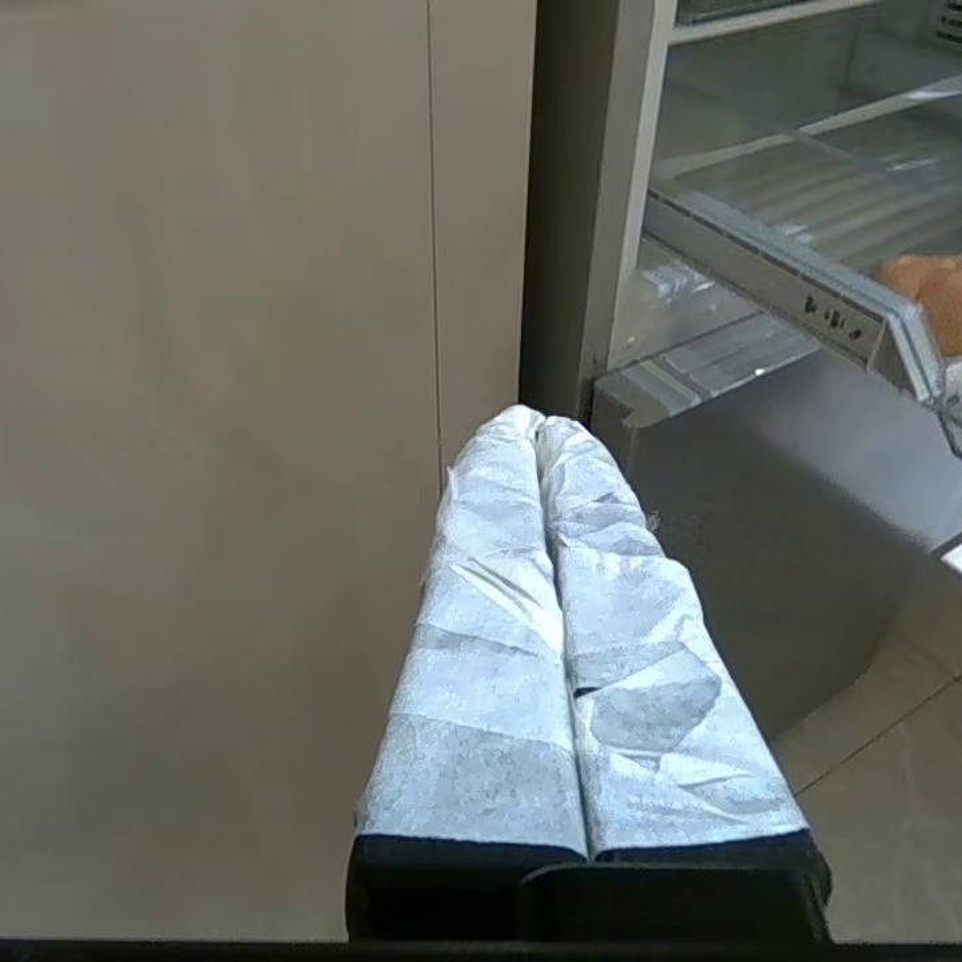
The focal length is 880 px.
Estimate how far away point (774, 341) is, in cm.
66.6
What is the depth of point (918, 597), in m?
1.455
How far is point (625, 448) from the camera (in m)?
0.602
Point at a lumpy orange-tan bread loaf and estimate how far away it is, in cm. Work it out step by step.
Pixel: (959, 285)
Endpoints: (948, 257), (948, 356)
Apparent size = 356 − 257 = 99 px
Real size ≈ 6.0 cm
Depth = focal length × real size / apparent size = 880 × 6.0 / 99 = 53.3 cm
